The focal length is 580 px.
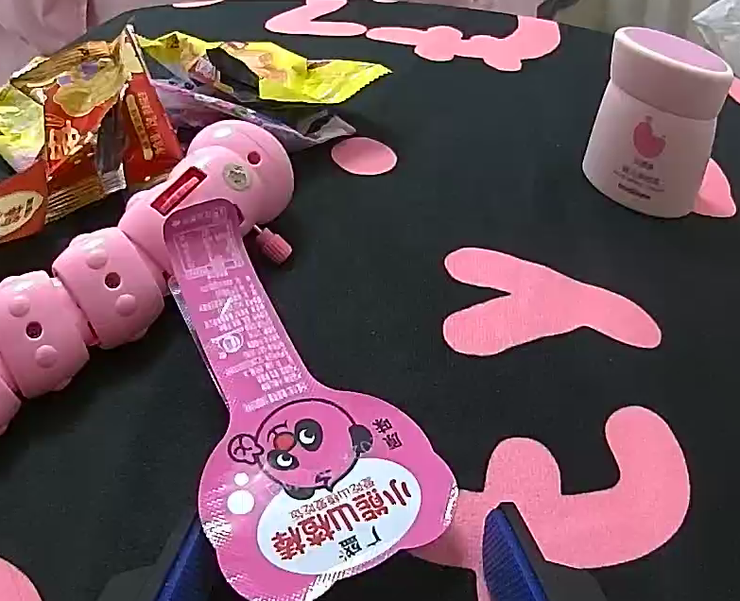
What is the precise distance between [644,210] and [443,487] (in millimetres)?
163

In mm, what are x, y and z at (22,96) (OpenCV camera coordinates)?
(-179, -113, 255)

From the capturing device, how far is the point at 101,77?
0.212m

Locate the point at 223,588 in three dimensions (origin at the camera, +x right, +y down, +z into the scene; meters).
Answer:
(-0.031, 0.061, 0.112)

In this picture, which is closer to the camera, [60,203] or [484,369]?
[484,369]

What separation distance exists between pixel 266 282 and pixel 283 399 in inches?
2.52

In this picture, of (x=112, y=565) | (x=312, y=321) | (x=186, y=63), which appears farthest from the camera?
(x=186, y=63)

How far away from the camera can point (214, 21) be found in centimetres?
40.2

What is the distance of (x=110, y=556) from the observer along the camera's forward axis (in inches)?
4.54

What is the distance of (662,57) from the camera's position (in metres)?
0.183

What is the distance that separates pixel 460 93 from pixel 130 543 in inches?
10.32

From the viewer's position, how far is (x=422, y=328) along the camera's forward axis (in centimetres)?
16.9

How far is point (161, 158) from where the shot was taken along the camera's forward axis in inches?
8.04

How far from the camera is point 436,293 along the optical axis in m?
0.181

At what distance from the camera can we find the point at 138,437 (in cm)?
14.0

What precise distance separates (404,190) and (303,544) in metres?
0.150

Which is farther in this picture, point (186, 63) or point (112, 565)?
point (186, 63)

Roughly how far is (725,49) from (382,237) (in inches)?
66.16

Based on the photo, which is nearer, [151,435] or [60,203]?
[151,435]

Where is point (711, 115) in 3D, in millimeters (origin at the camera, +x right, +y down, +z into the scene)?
(132, -76, 192)

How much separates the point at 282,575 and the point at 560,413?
8.5 centimetres

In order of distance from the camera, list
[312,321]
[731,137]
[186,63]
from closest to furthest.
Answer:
1. [312,321]
2. [186,63]
3. [731,137]

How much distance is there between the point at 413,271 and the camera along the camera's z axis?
188mm
